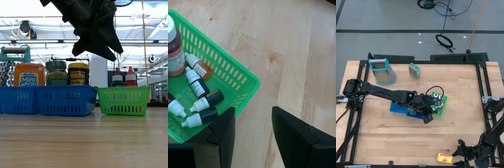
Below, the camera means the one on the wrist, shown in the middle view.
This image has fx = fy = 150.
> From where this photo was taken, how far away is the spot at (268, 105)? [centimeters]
24.8 cm.
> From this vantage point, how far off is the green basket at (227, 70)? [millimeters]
203 mm.
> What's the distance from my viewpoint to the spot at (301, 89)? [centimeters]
28.0 cm.
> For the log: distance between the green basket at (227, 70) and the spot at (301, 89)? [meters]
0.147 m.
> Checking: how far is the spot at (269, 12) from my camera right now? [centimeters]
31.4 cm.
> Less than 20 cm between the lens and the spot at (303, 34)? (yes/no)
No.
